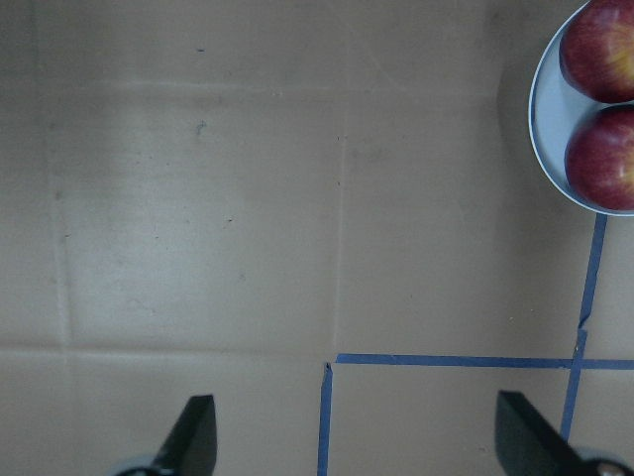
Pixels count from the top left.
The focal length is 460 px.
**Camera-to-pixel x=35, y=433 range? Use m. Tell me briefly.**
Pixel x=35, y=433 sits 0.446 meters from the camera.

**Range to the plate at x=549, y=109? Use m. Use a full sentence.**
The image puts the plate at x=549, y=109 at a depth of 0.378 meters.

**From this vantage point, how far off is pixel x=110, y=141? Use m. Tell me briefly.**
Pixel x=110, y=141 lies at roughly 0.386 meters from the camera.

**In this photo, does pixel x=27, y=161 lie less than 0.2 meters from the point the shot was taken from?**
no

